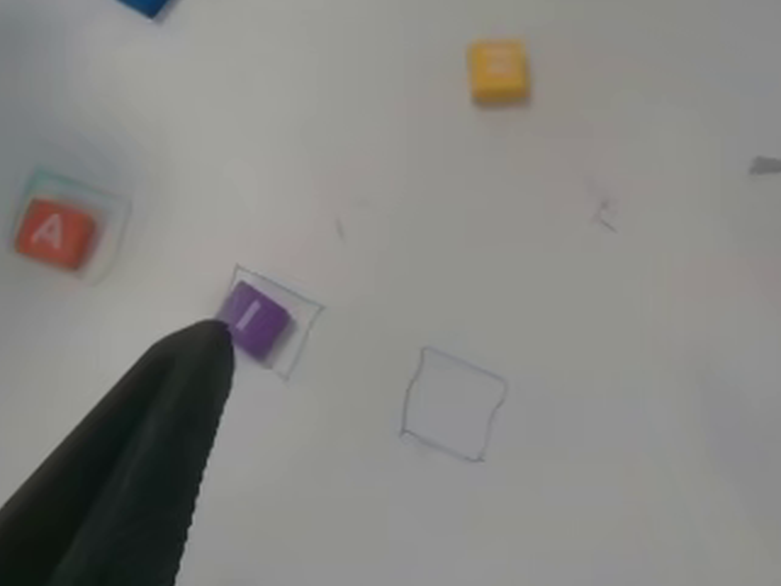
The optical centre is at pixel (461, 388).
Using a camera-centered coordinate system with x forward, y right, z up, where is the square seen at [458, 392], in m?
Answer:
(0.427, -0.001, -0.002)
